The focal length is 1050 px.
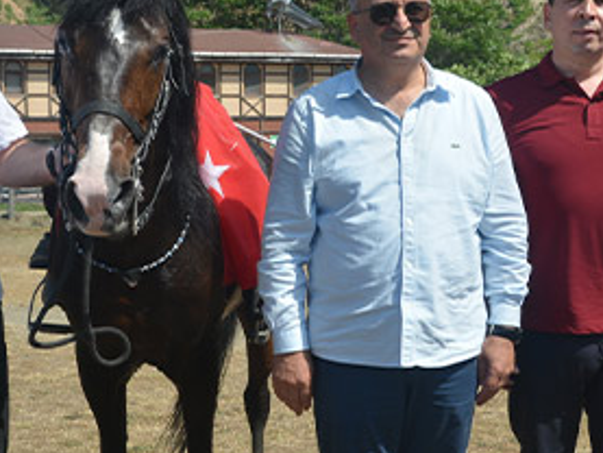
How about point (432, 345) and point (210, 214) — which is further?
point (210, 214)

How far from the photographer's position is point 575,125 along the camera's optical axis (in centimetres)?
352

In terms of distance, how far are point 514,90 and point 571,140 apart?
0.29 meters

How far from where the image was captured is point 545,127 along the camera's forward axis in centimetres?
354

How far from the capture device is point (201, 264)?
3849mm

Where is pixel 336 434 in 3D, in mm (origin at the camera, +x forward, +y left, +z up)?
(3302, -109, -655)

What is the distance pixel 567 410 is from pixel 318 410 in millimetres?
859

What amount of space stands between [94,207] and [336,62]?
128 feet

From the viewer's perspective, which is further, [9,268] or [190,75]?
[9,268]

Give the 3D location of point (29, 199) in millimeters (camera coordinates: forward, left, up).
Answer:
(27979, 7337, 735)

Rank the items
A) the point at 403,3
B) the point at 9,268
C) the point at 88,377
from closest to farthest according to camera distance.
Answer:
the point at 403,3
the point at 88,377
the point at 9,268

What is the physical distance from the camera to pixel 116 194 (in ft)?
10.0

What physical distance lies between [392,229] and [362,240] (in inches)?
3.9

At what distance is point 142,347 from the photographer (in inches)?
151

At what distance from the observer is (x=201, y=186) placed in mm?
3974

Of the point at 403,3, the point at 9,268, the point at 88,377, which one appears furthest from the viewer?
the point at 9,268

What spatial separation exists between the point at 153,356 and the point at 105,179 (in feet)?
3.51

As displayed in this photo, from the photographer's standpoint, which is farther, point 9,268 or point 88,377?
point 9,268

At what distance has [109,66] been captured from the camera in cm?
323

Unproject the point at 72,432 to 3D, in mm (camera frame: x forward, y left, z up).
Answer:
(6937, 1529, -1375)

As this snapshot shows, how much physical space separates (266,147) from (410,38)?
360 cm

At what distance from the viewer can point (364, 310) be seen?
10.6 feet

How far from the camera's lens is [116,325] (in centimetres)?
380
